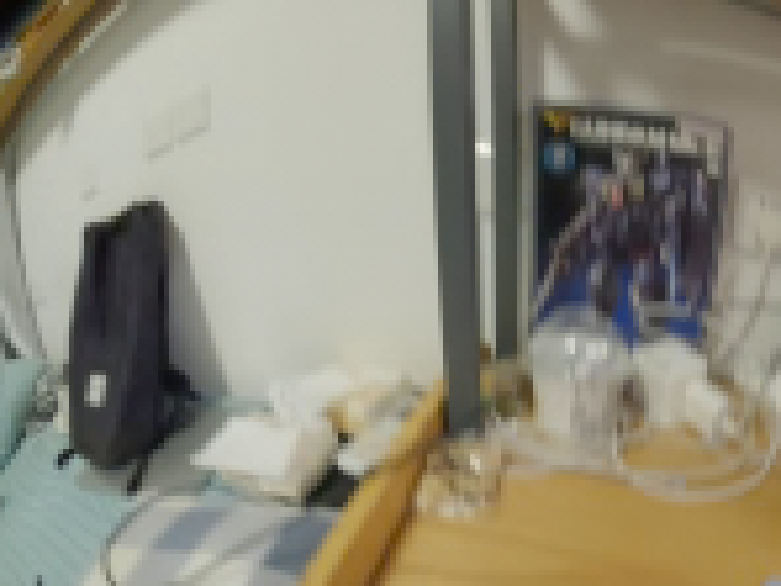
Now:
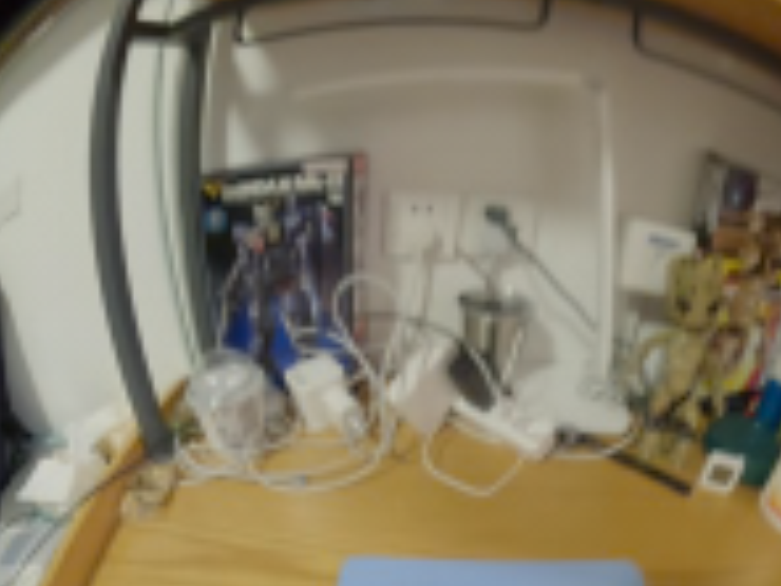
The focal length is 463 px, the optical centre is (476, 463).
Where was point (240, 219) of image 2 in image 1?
[592, 163]
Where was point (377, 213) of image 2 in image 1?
[724, 197]
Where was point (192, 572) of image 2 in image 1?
out of view
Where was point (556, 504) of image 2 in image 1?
out of view
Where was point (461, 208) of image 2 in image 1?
out of view
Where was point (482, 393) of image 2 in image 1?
out of view
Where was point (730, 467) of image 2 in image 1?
out of view
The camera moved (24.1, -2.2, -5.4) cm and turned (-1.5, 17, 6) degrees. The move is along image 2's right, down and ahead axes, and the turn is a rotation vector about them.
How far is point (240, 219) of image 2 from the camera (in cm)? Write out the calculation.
In image 1: (592, 163)
Lens distortion: too large to triangulate
Depth by eye ≈ 42.2 cm
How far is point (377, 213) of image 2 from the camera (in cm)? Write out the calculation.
In image 1: (724, 197)
Lens distortion: too large to triangulate
Depth by eye ≈ 50.4 cm
